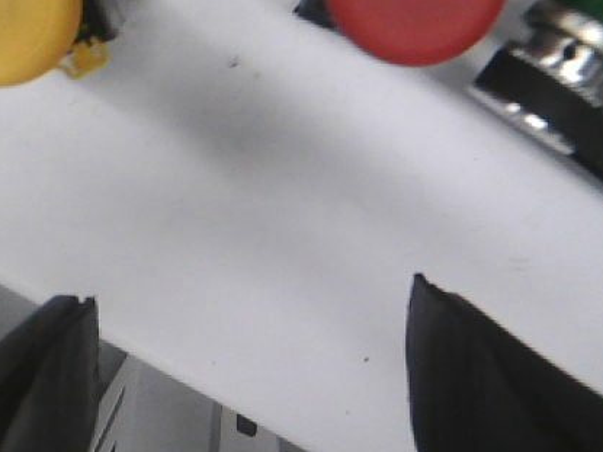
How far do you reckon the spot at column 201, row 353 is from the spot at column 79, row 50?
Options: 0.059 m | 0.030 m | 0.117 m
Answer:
0.117 m
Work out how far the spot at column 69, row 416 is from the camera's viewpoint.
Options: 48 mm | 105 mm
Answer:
105 mm
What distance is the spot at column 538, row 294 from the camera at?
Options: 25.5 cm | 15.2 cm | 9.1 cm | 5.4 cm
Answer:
25.5 cm
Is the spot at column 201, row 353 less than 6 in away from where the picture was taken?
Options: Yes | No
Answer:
No
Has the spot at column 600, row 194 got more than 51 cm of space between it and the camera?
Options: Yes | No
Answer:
No
